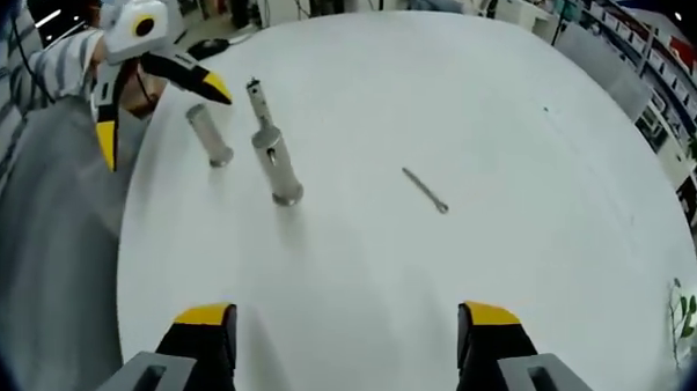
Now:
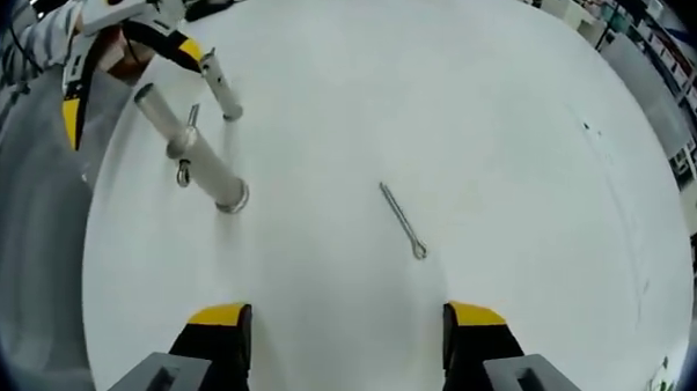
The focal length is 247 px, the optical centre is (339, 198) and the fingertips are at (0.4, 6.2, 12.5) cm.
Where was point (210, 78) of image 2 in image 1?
[256, 101]
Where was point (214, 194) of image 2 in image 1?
[273, 188]
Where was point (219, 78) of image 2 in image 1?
[263, 101]
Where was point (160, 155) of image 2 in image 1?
[203, 168]
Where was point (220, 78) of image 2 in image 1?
[264, 102]
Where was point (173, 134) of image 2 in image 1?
[215, 150]
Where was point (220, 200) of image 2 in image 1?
[279, 192]
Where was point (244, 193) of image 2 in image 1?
[300, 188]
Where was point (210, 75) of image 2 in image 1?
[257, 99]
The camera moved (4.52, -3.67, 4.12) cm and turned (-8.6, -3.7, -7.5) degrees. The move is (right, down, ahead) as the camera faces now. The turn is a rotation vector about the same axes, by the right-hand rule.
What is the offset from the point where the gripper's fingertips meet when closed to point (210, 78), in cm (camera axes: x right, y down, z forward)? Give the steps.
Same point in image 1: (256, 101)
Lens distortion: too large to triangulate
Depth by eye ≈ 14.1 cm
Right of the camera ≈ -9.1 cm
Down from the camera ≈ -8.5 cm
Offset = (right, down, depth) − fingertips = (-9.1, -8.5, 14.1) − (0.4, 6.2, 12.5) = (-9.5, -14.7, 1.6) cm
Between the fingers? no
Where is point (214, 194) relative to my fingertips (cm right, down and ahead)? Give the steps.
Same point in image 1: (273, 188)
Lens distortion: too large to triangulate
Depth by eye ≈ 13.1 cm
Right of the camera ≈ -7.3 cm
Down from the camera ≈ -0.2 cm
Offset = (right, down, depth) − fingertips = (-7.3, -0.2, 13.1) − (0.4, 6.2, 12.5) = (-7.7, -6.4, 0.6) cm
Between the fingers? no
